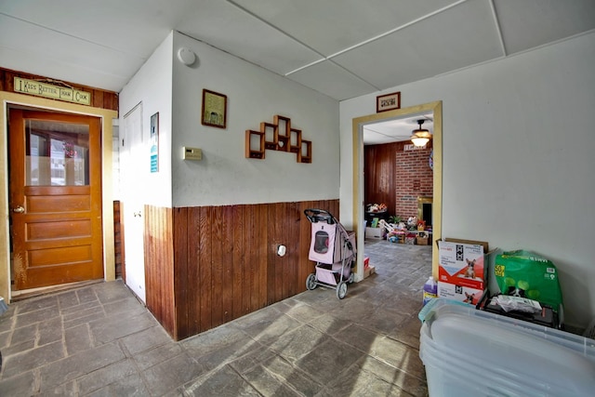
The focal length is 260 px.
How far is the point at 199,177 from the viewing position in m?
2.33

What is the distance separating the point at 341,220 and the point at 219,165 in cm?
209

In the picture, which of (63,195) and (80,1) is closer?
(80,1)

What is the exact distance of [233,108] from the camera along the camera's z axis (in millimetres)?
2574

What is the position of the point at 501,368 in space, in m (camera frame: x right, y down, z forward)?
(0.87, 0.73, 1.12)

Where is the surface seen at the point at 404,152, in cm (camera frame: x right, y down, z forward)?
(296, -128, 721)

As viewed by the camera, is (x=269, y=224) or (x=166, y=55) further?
(x=269, y=224)

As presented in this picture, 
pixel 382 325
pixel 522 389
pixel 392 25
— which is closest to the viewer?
pixel 522 389

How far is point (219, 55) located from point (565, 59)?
3086 millimetres

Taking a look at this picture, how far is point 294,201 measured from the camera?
10.5 feet

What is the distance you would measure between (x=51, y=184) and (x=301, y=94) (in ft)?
10.9

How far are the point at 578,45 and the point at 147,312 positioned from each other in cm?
471

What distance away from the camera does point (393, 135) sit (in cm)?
653

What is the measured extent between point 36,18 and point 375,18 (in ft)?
8.49

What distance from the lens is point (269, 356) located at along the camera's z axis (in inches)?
79.5

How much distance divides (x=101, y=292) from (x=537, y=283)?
4.61 meters

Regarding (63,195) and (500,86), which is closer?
(500,86)

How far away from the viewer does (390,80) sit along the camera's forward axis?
3.10 meters

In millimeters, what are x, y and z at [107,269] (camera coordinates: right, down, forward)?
(-2625, 975, 3609)

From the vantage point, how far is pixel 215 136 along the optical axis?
2434 mm

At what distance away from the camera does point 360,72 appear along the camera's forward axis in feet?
9.57

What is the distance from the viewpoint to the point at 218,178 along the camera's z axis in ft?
8.07

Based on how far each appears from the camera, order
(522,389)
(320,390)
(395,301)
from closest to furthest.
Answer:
(522,389) → (320,390) → (395,301)
